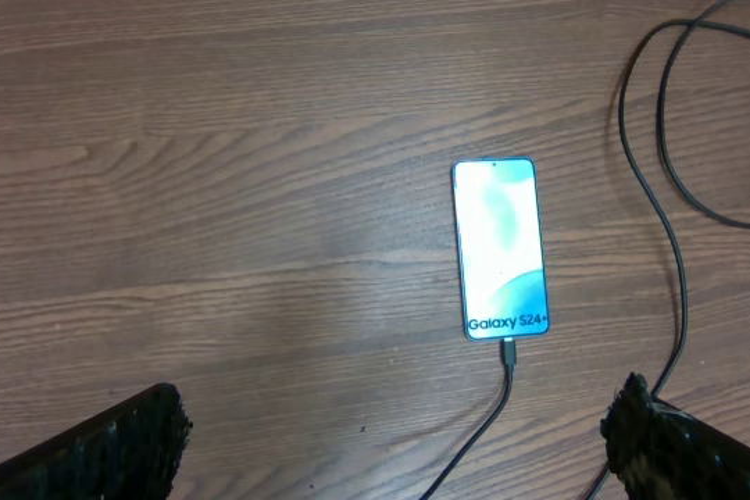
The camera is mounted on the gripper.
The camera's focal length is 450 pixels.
- length the phone near x=495, y=182 please
Answer in a sentence.
- I'd put the phone near x=495, y=182 at 6.2 inches.
- How far off is the phone near x=495, y=182 from whoever took this picture? Tell me briefly.
- Roughly 15.8 inches.
- What would you say the width of the phone near x=495, y=182 is? Tell me briefly.
- 3.0 inches wide.
